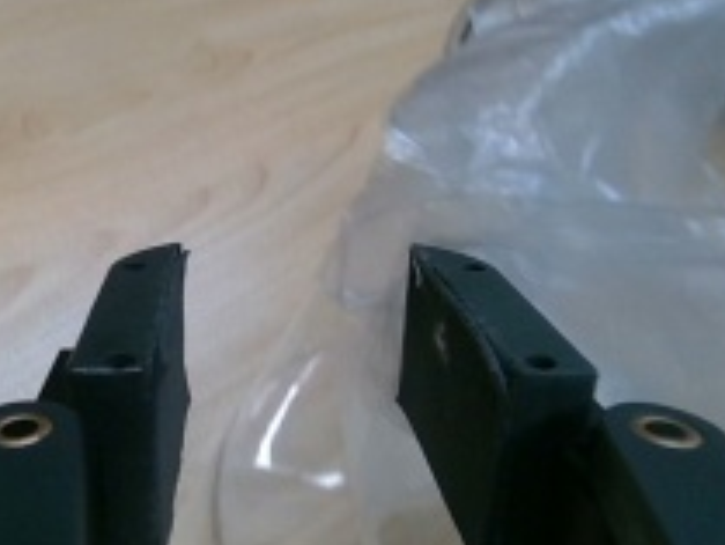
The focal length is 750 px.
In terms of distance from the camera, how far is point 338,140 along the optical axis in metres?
0.361

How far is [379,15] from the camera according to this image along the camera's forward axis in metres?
0.442

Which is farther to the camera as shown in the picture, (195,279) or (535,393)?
(195,279)

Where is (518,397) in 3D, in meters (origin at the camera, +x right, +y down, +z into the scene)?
(0.014, 0.012, 0.074)

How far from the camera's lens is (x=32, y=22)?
1.028 ft

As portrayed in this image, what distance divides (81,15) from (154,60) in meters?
0.040

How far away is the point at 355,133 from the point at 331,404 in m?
0.150

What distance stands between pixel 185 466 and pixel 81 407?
0.170m

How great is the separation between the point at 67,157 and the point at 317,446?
0.145m

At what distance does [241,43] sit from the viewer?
1.219 feet

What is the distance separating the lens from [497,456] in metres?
0.076

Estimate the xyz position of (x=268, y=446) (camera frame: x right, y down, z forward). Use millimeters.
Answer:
(-32, 59, 253)

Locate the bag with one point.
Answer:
(702, 182)

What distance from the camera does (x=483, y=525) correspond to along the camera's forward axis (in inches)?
3.11

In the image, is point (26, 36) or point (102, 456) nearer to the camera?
point (102, 456)

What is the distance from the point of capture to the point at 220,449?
24.4 cm

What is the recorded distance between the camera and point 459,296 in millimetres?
88

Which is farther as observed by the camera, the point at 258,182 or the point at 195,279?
the point at 258,182
